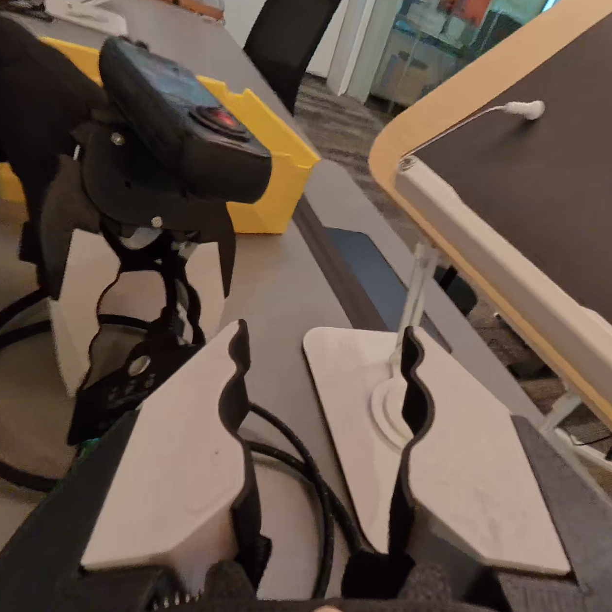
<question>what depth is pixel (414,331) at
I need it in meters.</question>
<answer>Roughly 0.123 meters from the viewpoint.</answer>
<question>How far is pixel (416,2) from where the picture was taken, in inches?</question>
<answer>Its depth is about 186.5 inches.</answer>
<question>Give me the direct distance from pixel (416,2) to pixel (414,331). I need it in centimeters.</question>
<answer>Roughly 575.9 centimeters.</answer>
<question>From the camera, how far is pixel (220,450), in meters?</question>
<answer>Somewhere near 0.078 meters.</answer>
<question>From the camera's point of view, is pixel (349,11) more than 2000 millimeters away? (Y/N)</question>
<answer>Y</answer>
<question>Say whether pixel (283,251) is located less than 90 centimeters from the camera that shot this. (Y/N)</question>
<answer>Y</answer>
